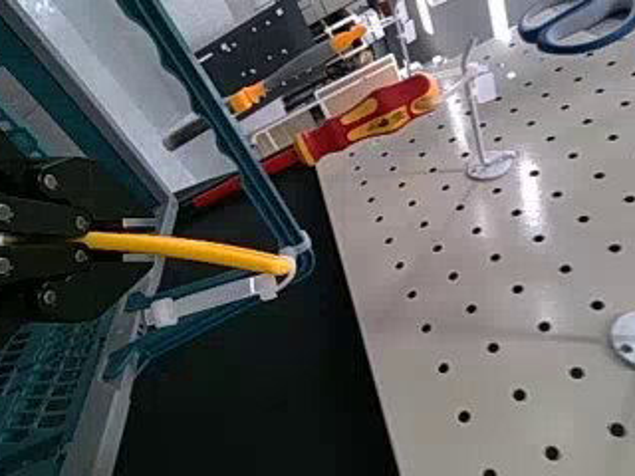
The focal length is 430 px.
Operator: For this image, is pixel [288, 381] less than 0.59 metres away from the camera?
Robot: Yep
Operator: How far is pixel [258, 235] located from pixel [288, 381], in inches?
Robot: 7.0
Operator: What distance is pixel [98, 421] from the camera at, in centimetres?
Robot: 19.5
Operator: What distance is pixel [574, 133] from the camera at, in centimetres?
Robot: 31.0
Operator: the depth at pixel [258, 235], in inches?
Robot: 17.0
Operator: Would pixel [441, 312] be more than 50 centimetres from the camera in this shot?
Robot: Nope
